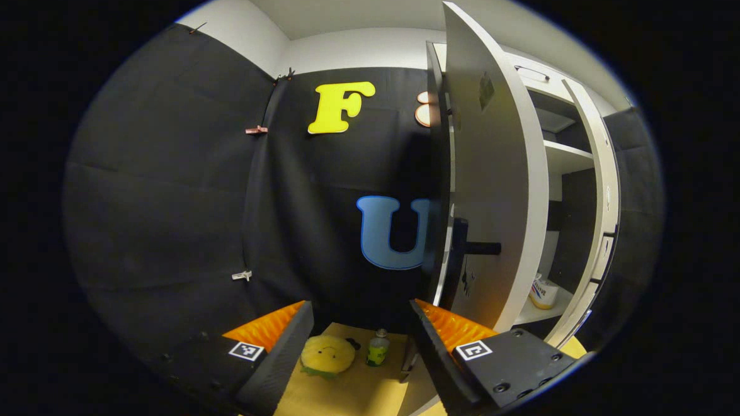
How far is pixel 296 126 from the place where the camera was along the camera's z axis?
778 mm

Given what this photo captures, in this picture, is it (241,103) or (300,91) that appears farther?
(300,91)

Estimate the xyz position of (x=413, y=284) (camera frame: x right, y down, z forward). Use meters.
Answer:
(0.181, 0.352, 0.757)

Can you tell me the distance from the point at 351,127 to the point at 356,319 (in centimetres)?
95.4

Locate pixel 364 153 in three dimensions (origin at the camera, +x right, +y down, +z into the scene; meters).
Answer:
(-0.019, -0.244, 0.773)

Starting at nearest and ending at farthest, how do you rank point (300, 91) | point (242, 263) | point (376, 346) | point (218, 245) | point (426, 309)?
point (426, 309)
point (376, 346)
point (218, 245)
point (242, 263)
point (300, 91)

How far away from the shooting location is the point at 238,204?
26.91 inches

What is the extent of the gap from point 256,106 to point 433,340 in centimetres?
104.6

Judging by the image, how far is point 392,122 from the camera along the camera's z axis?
76.3 centimetres

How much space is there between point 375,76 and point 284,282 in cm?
115.8

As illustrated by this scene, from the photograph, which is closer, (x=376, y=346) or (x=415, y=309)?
(x=415, y=309)

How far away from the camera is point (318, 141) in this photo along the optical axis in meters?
0.78

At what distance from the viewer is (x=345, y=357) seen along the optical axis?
18.25 inches

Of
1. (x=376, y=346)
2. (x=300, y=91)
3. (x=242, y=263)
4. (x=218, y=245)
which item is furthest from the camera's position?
(x=300, y=91)

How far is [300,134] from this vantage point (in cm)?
77.9

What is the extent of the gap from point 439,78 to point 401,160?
0.45m

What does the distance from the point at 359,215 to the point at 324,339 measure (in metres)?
0.54

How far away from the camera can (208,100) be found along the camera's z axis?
455 mm

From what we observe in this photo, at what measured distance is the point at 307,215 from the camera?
30.68 inches

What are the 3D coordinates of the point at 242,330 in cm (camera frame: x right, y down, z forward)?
(-7.3, 8.0, 7.8)

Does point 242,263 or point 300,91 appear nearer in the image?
point 242,263

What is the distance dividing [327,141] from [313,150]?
69 mm

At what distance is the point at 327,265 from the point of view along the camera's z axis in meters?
0.79
